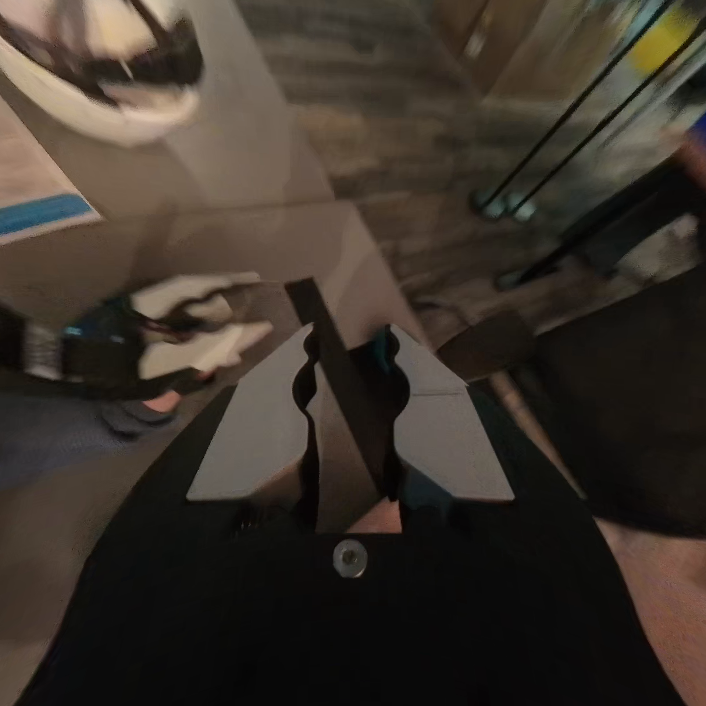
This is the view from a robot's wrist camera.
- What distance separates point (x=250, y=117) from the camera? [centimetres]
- 56.5 centimetres
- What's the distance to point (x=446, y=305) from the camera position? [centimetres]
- 145.7 centimetres
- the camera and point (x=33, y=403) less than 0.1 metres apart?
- no
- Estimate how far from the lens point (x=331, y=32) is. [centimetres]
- 208.2 centimetres
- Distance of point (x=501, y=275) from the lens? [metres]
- 1.682 metres
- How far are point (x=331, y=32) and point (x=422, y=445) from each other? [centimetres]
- 303.9 centimetres
